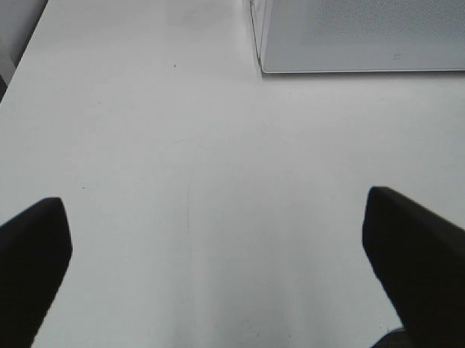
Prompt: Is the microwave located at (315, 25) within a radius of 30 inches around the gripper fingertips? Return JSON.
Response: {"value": true}

